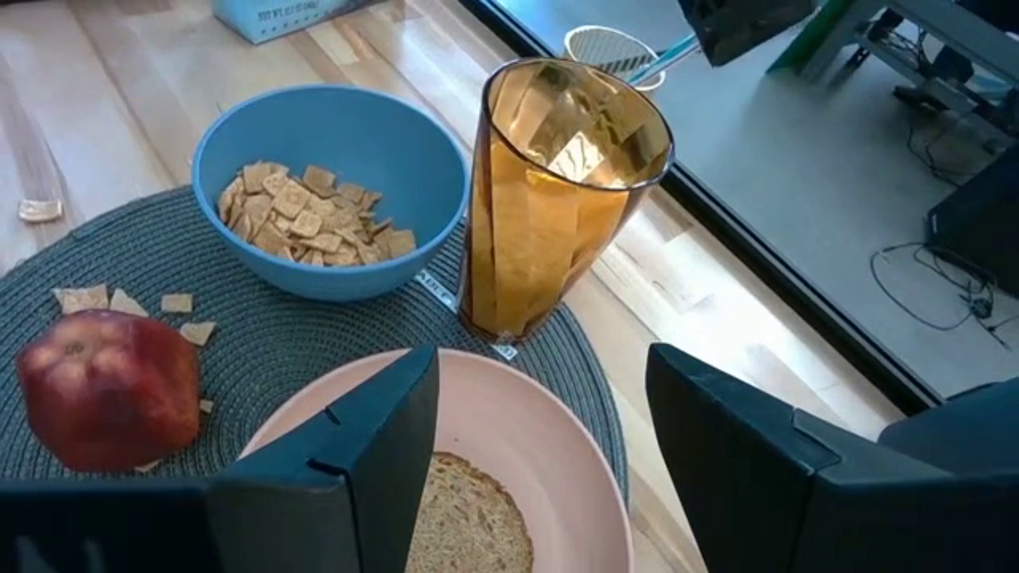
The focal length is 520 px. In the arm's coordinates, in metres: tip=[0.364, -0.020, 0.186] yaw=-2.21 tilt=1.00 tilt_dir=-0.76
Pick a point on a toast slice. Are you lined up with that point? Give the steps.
Toast slice: at (464, 518)
Where the gripper would land if it went straight down: (460, 542)
Error right in the image ≈ 0.001 m
Error up in the image ≈ 0.012 m
Image right, in the arm's axes = (cos(yaw), sin(yaw)) = (cos(-2.21), sin(-2.21)) = (-0.597, -0.803)
Image up, in the arm's axes = (-sin(yaw), cos(yaw)) = (0.803, -0.597)
Move = error right × image right + error up × image up = 0.001 × (-0.597, -0.803) + 0.012 × (0.803, -0.597) = (0.009, -0.008) m
New position = tip + move = (0.364, -0.020) + (0.009, -0.008) = (0.373, -0.028) m
Distance to move = √(0.009² + (-0.008)²) = 0.012 m
Lined up (within 0.02 m)? 0.012 < 0.02, so yes
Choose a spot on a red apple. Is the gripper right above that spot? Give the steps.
Red apple: at (109, 390)
Where the gripper would land if it went straight down: (460, 542)
Error right in the image ≈ -0.148 m
Error up in the image ≈ 0.035 m
Image right, in the arm's axes = (cos(yaw), sin(yaw)) = (cos(-2.21), sin(-2.21)) = (-0.597, -0.803)
Image up, in the arm's axes = (-sin(yaw), cos(yaw)) = (0.803, -0.597)
Move = error right × image right + error up × image up = -0.148 × (-0.597, -0.803) + 0.035 × (0.803, -0.597) = (0.116, 0.098) m
New position = tip + move = (0.364, -0.020) + (0.116, 0.098) = (0.480, 0.078) m
Distance to move = √(0.116² + 0.098²) = 0.152 m
Lined up (within 0.02 m)? 0.152 ≥ 0.02, so no
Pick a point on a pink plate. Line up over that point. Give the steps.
Pink plate: at (534, 422)
Where the gripper would land if it went straight down: (460, 542)
Error right in the image ≈ 0.039 m
Error up in the image ≈ 0.064 m
Image right, in the arm's axes = (cos(yaw), sin(yaw)) = (cos(-2.21), sin(-2.21)) = (-0.597, -0.803)
Image up, in the arm's axes = (-sin(yaw), cos(yaw)) = (0.803, -0.597)
Move = error right × image right + error up × image up = 0.039 × (-0.597, -0.803) + 0.064 × (0.803, -0.597) = (0.028, -0.070) m
New position = tip + move = (0.364, -0.020) + (0.028, -0.070) = (0.392, -0.090) m
Distance to move = √(0.028² + (-0.070)²) = 0.075 m
Lined up already (within 0.02 m)? 0.075 ≥ 0.02, so no
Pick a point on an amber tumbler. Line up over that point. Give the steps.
Amber tumbler: at (556, 190)
Where the gripper would land if it went straight down: (460, 542)
Error right in the image ≈ 0.018 m
Error up in the image ≈ 0.108 m
Image right, in the arm's axes = (cos(yaw), sin(yaw)) = (cos(-2.21), sin(-2.21)) = (-0.597, -0.803)
Image up, in the arm's axes = (-sin(yaw), cos(yaw)) = (0.803, -0.597)
Move = error right × image right + error up × image up = 0.018 × (-0.597, -0.803) + 0.108 × (0.803, -0.597) = (0.076, -0.079) m
New position = tip + move = (0.364, -0.020) + (0.076, -0.079) = (0.440, -0.099) m
Distance to move = √(0.076² + (-0.079)²) = 0.110 m
Lined up already (within 0.02 m)? 0.110 ≥ 0.02, so no
